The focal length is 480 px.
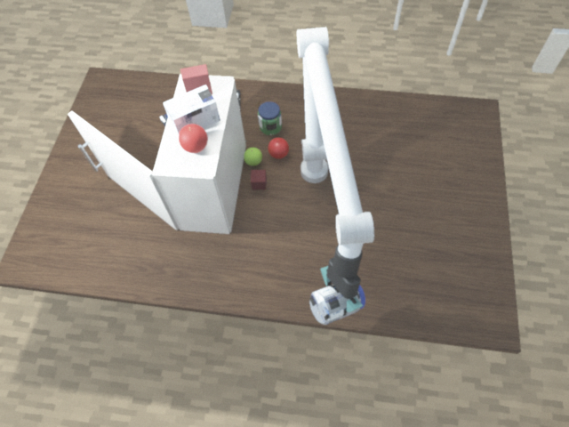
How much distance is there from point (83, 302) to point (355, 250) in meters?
1.617

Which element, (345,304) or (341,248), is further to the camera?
(345,304)

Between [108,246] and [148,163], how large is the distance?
1.088ft

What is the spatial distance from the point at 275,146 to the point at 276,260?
39.4cm

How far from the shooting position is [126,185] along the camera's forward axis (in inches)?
61.84

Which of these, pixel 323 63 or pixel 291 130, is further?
pixel 291 130

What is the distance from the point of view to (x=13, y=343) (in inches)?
85.73

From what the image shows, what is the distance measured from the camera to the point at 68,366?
2.120 m

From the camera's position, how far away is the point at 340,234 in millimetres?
1093

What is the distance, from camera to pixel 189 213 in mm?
1445

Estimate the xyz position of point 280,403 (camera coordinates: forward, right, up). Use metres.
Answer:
(2.014, -0.017, -0.792)

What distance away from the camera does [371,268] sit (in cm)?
147.1

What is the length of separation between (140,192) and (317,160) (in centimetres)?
56.4

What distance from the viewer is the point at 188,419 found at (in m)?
1.997

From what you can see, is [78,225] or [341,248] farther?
[78,225]

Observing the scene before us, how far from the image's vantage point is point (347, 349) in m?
2.111

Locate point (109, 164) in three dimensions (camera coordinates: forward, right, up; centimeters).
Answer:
(150.4, -54.4, 15.4)
